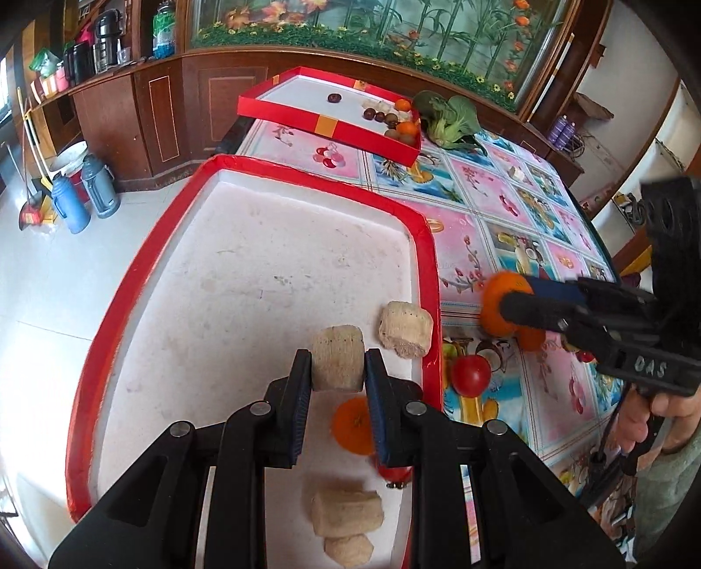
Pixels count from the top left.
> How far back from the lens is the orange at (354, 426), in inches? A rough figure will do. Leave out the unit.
5
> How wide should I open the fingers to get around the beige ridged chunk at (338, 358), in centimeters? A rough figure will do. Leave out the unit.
2
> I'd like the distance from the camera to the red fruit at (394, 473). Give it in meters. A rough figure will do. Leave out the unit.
0.12
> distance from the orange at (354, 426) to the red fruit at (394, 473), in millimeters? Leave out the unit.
39
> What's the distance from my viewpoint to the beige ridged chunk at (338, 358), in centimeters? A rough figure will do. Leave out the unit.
11
